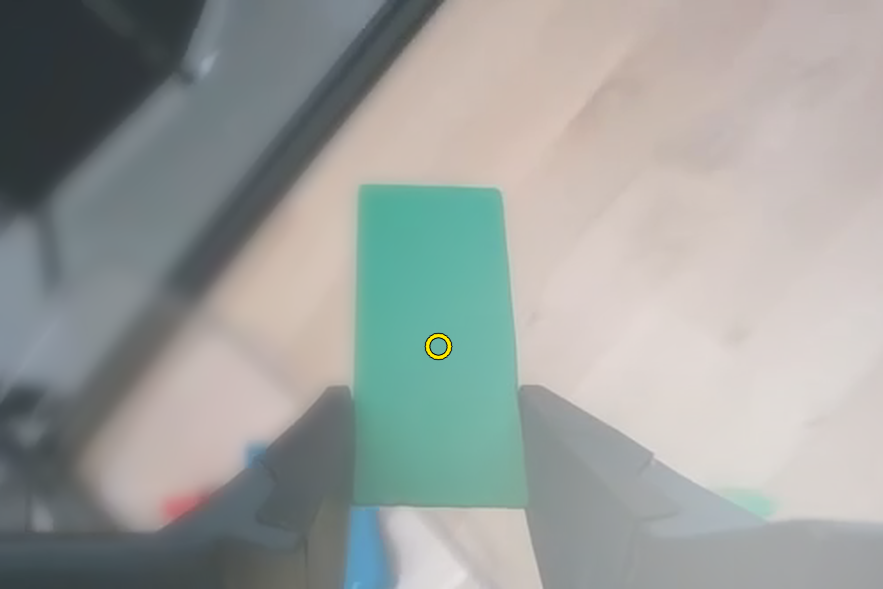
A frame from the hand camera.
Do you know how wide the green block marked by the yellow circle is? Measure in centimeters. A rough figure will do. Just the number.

3

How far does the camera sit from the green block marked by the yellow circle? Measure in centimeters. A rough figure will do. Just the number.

10

